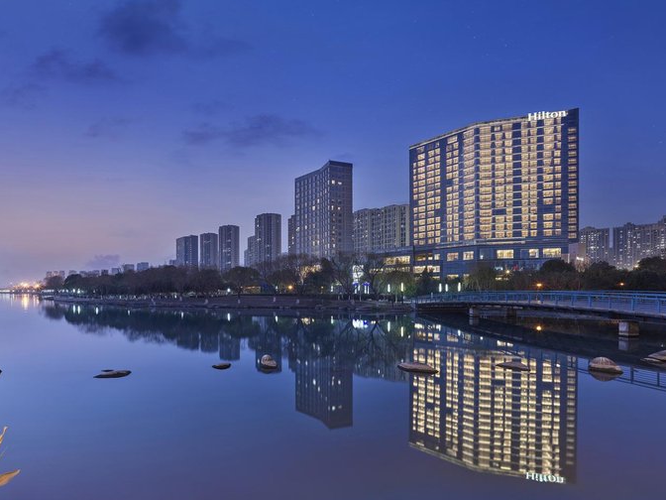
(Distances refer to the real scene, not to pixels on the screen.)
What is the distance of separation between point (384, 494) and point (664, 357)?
2508 centimetres

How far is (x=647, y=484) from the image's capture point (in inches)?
494

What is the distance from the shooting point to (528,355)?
32.9 metres

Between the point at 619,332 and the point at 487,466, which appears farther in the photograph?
the point at 619,332

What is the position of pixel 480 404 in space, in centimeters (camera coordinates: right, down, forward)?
(637, 671, 2028)

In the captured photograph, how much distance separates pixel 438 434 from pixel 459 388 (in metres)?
6.96

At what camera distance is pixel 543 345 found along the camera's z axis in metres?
37.7

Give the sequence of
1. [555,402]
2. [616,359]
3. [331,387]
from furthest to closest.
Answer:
1. [616,359]
2. [331,387]
3. [555,402]

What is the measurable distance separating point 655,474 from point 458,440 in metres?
5.42

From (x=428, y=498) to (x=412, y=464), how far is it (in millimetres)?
2066

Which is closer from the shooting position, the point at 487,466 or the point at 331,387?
the point at 487,466

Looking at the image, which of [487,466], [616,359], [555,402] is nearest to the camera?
[487,466]

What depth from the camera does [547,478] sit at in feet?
42.5

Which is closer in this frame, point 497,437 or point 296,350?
point 497,437

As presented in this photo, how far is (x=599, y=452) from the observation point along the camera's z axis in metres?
14.8

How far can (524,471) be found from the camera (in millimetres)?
13388

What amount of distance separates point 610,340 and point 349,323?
28.2 metres

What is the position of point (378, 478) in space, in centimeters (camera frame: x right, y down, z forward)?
(124, 636, 1287)

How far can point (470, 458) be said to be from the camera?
47.0 ft

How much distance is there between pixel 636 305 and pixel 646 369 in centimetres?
1349

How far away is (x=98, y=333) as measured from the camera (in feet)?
172

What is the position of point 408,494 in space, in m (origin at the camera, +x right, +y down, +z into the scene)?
(1.94, 6.31, 11.97)

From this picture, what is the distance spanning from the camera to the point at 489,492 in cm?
1210
